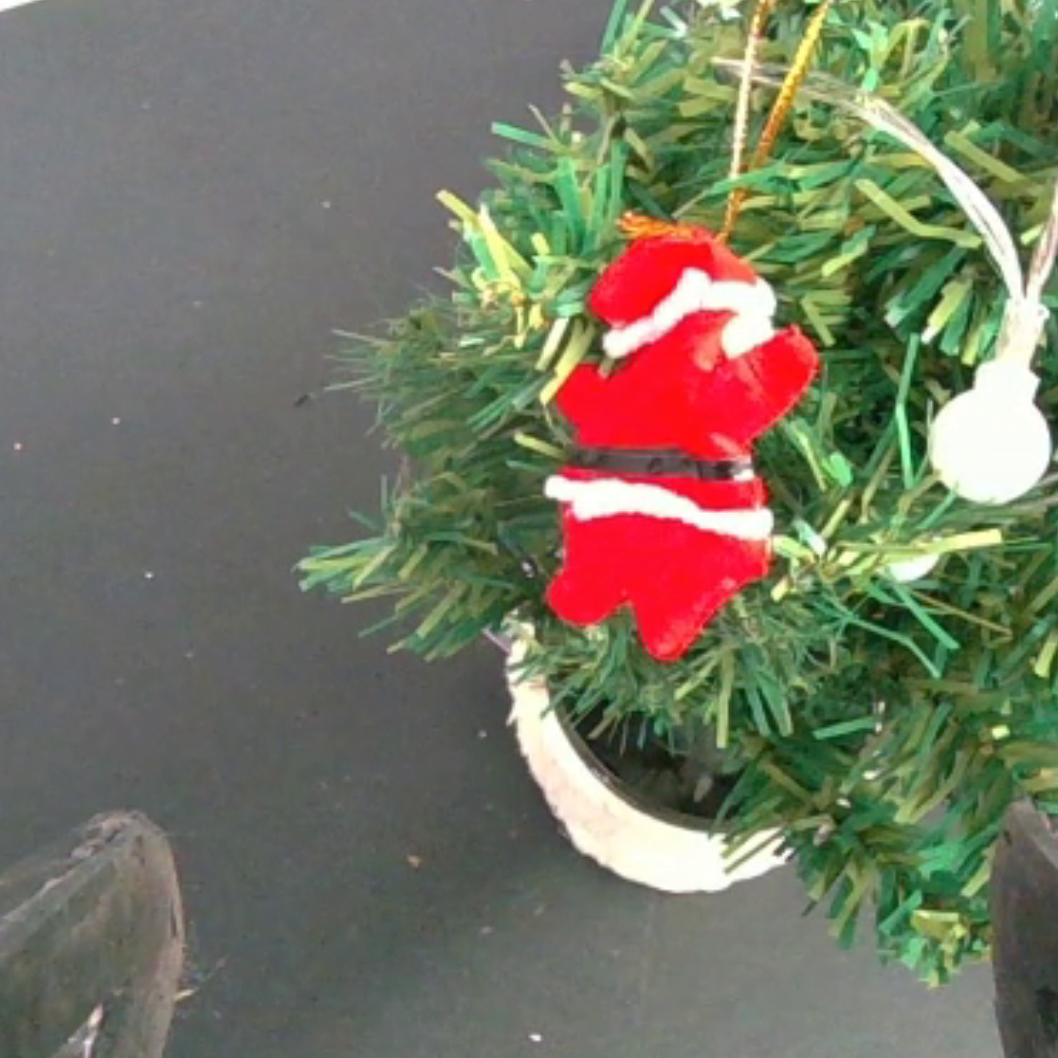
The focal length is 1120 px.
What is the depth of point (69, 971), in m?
0.076
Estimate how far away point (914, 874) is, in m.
0.195
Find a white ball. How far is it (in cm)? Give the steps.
Pixel: (988, 442)
Edges: (949, 485), (1034, 400)
Span in the image = √((1034 - 949)² + (485 - 400)²) = 120 px
True span ≈ 1.5 cm
Distance = focal length × true span / span in the image = 1120 × 1.5 / 120 = 14.0 cm
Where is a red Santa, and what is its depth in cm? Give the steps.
Pixel: (666, 519)
Edges: (631, 604), (721, 243)
Span in the image = √((721 - 631)² + (604 - 243)²) = 372 px
True span ≈ 5.0 cm
Distance = focal length × true span / span in the image = 1120 × 5.0 / 372 = 15.1 cm
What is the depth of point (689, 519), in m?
0.147
